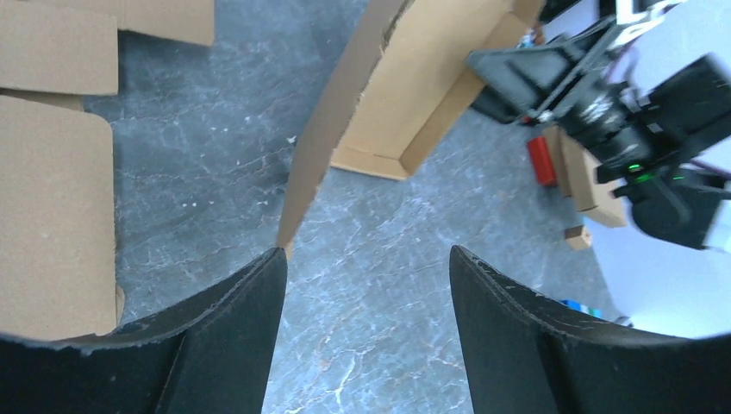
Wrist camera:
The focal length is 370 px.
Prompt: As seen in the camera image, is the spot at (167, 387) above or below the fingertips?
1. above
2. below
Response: 2

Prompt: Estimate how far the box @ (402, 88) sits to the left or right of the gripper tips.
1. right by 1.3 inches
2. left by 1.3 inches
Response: 1

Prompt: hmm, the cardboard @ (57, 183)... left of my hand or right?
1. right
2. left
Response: 2

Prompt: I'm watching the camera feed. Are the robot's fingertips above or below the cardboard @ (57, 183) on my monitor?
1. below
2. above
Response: 1

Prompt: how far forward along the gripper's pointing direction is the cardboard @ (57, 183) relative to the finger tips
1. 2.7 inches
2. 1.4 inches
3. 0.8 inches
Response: 1

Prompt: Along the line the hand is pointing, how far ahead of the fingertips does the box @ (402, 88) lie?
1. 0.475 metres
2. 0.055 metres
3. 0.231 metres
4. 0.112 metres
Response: 3

